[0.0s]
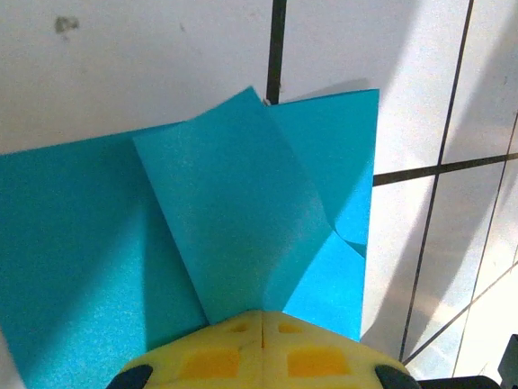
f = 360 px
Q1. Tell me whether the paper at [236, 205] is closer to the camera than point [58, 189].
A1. no

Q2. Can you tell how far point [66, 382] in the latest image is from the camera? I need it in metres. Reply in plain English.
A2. About 0.062 m from the camera.

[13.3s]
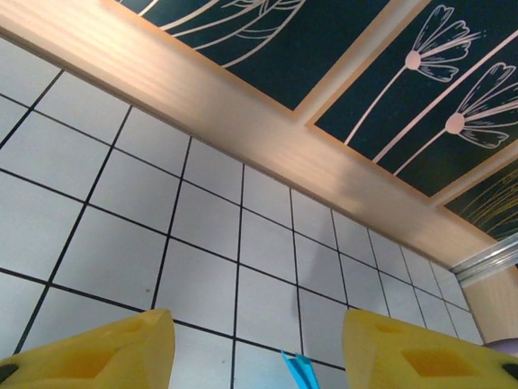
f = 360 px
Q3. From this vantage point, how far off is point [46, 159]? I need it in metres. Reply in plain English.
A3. Approximately 0.390 m.

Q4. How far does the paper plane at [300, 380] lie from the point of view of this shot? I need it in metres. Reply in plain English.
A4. 0.411 m from the camera.

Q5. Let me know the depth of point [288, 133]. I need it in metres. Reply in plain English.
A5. That's 0.599 m.

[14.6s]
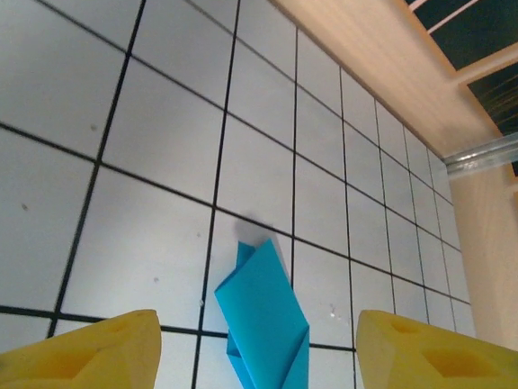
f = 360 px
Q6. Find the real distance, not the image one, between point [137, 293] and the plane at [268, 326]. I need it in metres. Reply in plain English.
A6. Estimated: 0.116 m.

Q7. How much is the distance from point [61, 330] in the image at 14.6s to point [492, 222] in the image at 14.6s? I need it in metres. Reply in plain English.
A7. Roughly 0.807 m.

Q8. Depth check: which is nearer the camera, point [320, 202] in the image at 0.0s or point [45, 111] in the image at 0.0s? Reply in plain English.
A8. The nearer one is point [45, 111] in the image at 0.0s.

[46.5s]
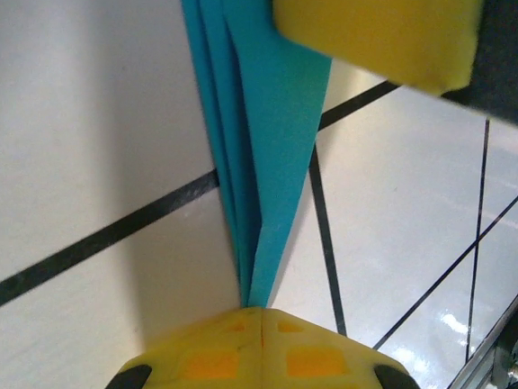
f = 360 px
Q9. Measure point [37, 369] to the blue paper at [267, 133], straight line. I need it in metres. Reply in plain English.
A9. My estimate is 0.064 m.

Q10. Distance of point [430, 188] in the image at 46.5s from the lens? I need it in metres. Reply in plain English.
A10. 0.136 m.

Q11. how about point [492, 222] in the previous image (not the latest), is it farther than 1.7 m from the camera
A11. no

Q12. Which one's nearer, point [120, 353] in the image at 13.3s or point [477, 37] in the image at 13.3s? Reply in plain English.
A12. The nearer one is point [120, 353] in the image at 13.3s.

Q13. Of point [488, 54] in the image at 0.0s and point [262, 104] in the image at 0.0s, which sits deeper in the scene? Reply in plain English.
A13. Point [488, 54] in the image at 0.0s lies farther out.

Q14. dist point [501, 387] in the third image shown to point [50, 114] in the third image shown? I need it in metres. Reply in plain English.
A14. It's about 0.256 m.

